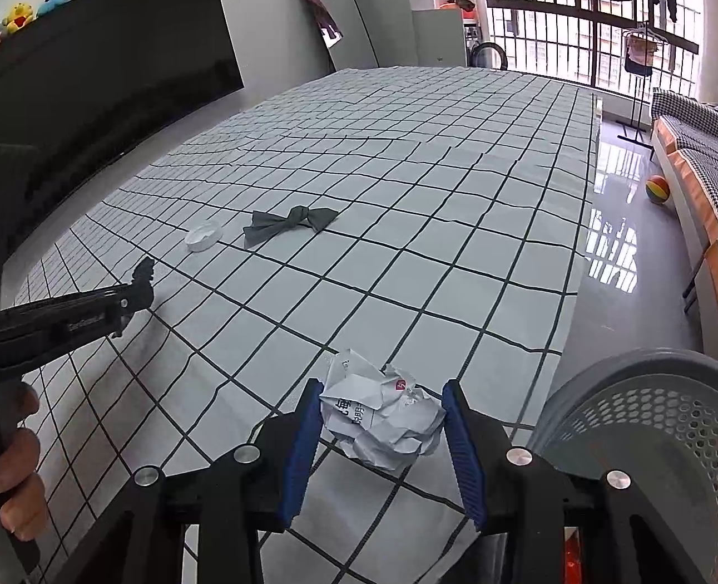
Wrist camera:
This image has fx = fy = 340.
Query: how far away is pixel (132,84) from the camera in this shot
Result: Roughly 40.0 in.
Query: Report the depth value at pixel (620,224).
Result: Roughly 52.9 in.
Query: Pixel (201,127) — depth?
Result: Roughly 56.9 in.
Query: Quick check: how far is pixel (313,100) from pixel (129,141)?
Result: Roughly 39.9 in.
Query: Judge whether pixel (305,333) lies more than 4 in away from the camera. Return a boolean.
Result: True
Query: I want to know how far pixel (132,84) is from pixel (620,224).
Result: Roughly 93.8 in.
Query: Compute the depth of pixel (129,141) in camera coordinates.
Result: Roughly 44.4 in.
